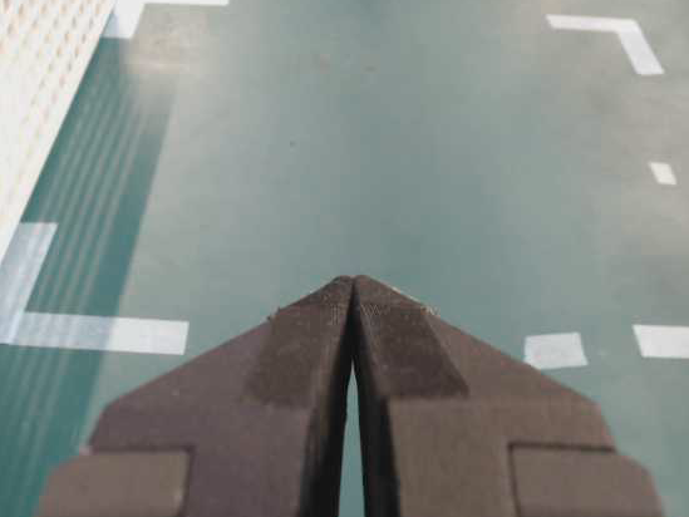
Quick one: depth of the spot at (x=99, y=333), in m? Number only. 0.325
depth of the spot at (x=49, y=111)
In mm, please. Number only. 394
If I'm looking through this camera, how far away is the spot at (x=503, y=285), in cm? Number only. 36.6
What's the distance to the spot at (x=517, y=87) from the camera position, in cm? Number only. 48.8
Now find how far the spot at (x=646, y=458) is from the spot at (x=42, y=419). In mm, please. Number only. 229
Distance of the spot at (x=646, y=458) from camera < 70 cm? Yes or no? yes
